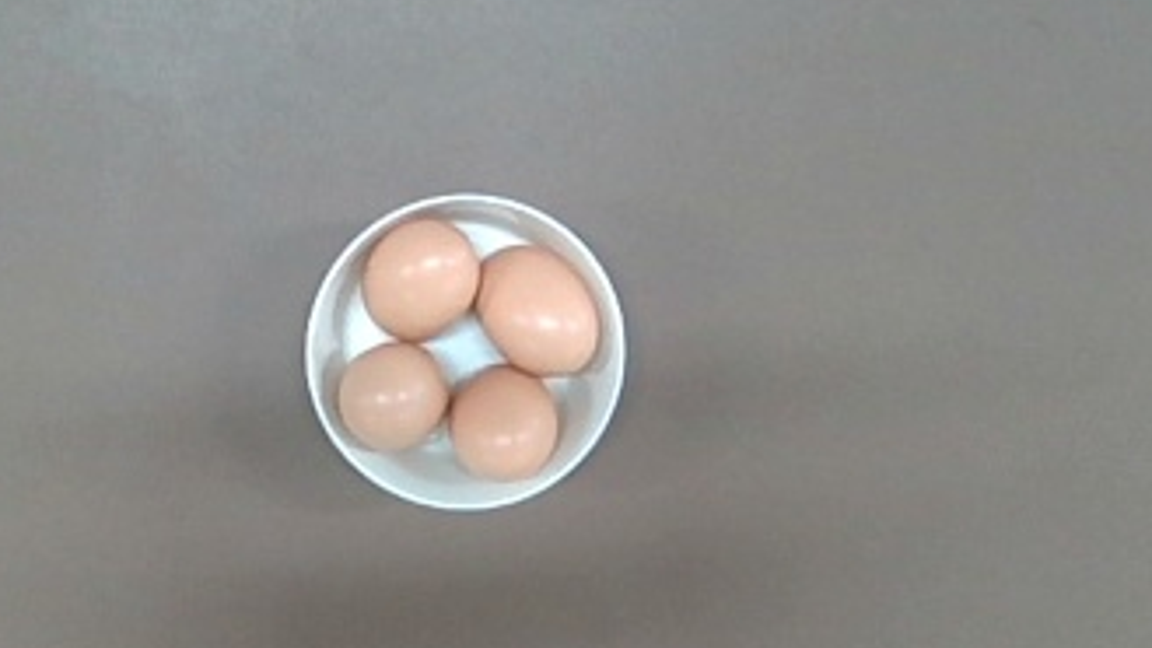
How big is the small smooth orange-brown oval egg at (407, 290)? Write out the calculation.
Real size ≈ 4.6 cm
Edges: (377, 321), (463, 234)
Size in the image = √((463 − 377)² + (321 − 234)²) = 122 px
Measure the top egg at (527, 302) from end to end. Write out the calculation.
Real size ≈ 5.4 cm
Edges: (485, 260), (587, 361)
Size in the image = √((587 − 485)² + (361 − 260)²) = 144 px
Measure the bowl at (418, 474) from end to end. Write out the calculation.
Real size ≈ 12.2 cm
Edges: (306, 352), (625, 352)
Size in the image = 625 − 306 = 319 px
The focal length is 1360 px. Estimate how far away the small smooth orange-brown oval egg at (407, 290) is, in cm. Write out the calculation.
Depth = focal length × real size ÷ size in the image = 1360 × 4.6 ÷ 122 = 51.3 cm
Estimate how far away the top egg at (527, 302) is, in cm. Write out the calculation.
Depth = focal length × real size ÷ size in the image = 1360 × 5.4 ÷ 144 = 51.0 cm
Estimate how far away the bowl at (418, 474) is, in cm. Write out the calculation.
Depth = focal length × real size ÷ size in the image = 1360 × 12.2 ÷ 319 = 52.0 cm
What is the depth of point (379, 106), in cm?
53.2
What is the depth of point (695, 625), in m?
0.582
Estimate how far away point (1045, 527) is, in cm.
57.3
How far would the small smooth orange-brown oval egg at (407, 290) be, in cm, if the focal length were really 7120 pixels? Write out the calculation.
Depth = focal length × real size ÷ size in the image = 7120 × 4.6 ÷ 122 = 268.5 cm
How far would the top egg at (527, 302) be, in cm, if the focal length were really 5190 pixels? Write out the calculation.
Depth = focal length × real size ÷ size in the image = 5190 × 5.4 ÷ 144 = 194.6 cm
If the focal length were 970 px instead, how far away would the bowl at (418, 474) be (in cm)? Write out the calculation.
Depth = focal length × real size ÷ size in the image = 970 × 12.2 ÷ 319 = 37.1 cm
